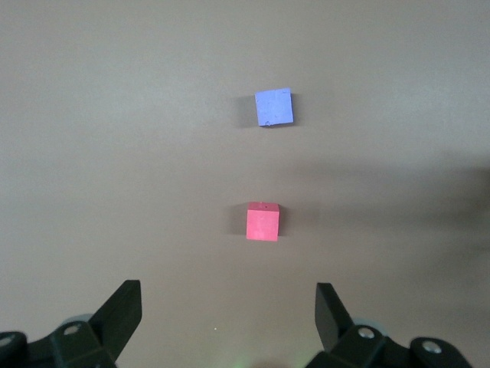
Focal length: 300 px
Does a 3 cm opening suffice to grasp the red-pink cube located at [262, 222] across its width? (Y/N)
N
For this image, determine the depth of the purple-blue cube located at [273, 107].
52.3 cm.
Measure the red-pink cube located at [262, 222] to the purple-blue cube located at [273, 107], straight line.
Just about 21.2 cm.
